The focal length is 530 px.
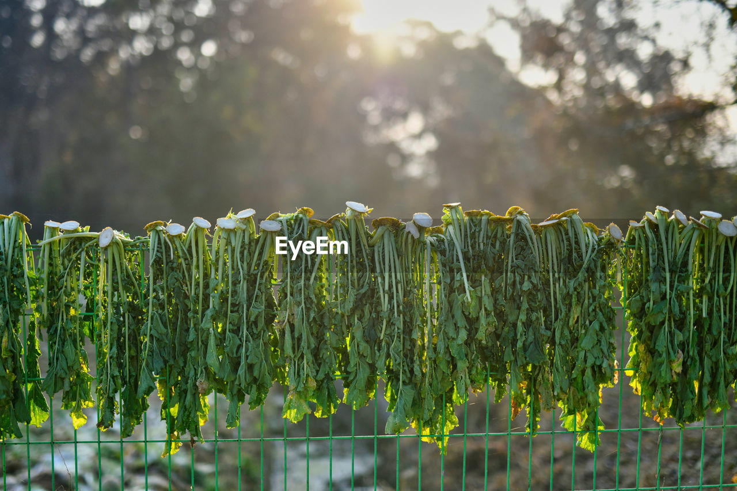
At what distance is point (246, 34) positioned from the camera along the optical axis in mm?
17672

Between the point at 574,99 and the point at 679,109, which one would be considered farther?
the point at 574,99

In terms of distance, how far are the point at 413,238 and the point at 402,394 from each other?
2.51 feet

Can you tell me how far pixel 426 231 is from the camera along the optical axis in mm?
2682

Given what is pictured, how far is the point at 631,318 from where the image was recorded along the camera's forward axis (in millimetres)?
2779

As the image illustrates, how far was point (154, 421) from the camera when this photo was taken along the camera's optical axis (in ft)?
18.5

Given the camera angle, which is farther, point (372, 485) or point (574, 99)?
point (574, 99)

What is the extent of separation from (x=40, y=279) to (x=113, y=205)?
46.6ft

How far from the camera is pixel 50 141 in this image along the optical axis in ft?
51.7

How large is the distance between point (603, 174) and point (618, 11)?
98.8 inches

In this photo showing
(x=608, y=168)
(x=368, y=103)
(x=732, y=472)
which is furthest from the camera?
(x=368, y=103)

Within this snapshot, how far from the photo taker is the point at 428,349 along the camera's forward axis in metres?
2.57

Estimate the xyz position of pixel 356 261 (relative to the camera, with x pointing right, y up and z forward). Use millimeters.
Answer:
(-61, -76, 2594)

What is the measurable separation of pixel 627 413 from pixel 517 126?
1355 cm

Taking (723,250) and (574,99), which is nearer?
(723,250)

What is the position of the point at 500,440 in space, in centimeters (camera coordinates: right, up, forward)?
(141, -208, 561)

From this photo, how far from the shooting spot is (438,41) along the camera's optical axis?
2175 centimetres

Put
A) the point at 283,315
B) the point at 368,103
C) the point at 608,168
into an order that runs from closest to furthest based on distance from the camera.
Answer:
the point at 283,315 → the point at 608,168 → the point at 368,103

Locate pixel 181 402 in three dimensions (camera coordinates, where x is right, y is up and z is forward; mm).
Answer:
(-925, -776, 2604)

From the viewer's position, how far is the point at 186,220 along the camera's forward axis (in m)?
15.6

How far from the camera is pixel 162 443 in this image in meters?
5.04

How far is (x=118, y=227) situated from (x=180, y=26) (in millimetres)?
7368

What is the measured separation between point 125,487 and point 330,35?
55.6ft
